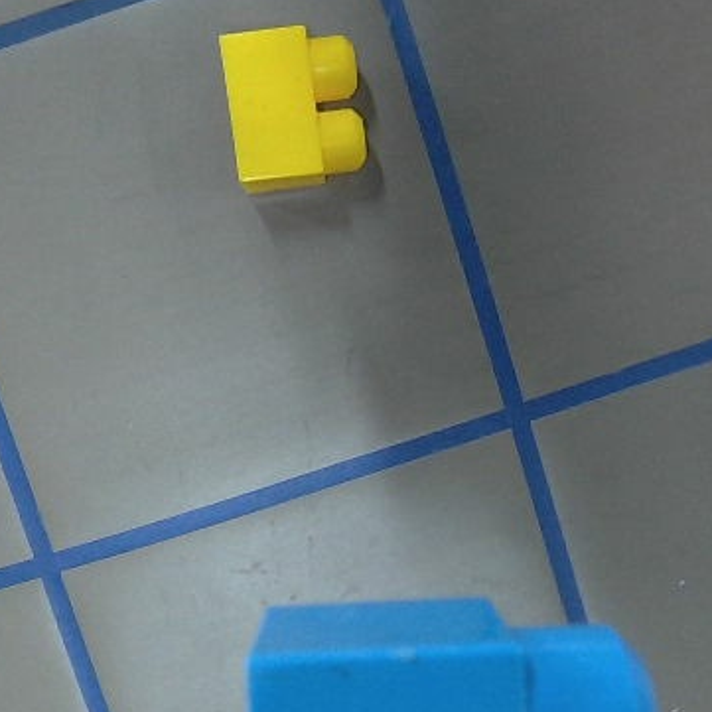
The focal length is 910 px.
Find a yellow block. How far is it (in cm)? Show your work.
Pixel: (281, 71)
Endpoints: (284, 28), (305, 185)
Apparent span = √((305 - 284)² + (185 - 28)²) = 158 px
True span ≈ 6.5 cm
Distance = focal length · true span / apparent span = 910 · 6.5 / 158 = 37.4 cm
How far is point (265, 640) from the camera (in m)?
0.132
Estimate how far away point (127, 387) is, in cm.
43.8
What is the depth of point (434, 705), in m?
0.122
